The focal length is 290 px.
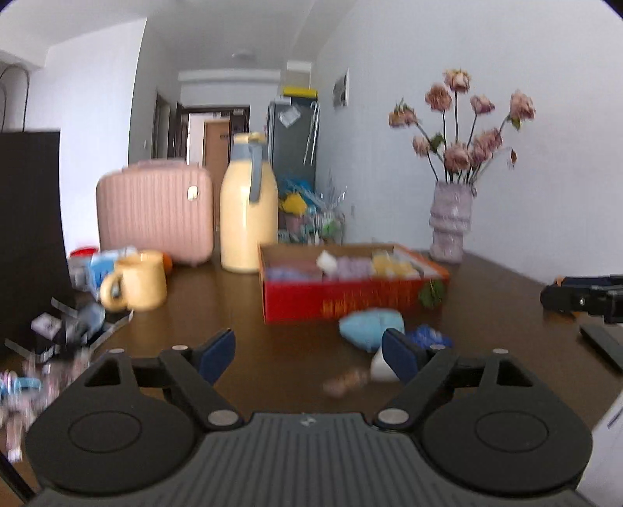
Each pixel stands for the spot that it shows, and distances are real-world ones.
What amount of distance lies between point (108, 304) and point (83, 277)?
18.9 centimetres

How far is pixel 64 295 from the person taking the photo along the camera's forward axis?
0.396 meters

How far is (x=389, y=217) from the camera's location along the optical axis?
65.44 inches

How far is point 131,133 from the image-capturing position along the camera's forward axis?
2.286 m

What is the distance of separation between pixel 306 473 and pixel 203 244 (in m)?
0.679

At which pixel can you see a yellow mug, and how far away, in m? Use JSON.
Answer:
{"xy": [136, 281], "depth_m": 0.429}

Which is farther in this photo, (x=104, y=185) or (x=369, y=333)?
(x=104, y=185)

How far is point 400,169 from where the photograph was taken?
1502 mm

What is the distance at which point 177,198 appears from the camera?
616mm

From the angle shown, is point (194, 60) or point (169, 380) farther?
point (194, 60)

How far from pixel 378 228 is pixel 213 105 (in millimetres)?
3946

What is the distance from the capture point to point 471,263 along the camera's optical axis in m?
0.817

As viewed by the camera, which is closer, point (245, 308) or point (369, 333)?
point (369, 333)

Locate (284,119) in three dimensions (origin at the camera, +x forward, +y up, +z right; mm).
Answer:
(3013, 1576, -285)

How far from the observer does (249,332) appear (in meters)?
0.412

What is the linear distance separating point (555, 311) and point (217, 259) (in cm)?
84.9

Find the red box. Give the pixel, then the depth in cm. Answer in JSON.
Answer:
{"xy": [350, 298], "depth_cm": 44.8}

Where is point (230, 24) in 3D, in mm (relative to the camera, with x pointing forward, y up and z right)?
(2353, 2600, -878)

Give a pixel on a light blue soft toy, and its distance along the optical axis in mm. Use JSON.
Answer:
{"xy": [369, 326], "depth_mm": 377}

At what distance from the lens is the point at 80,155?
6.959 ft
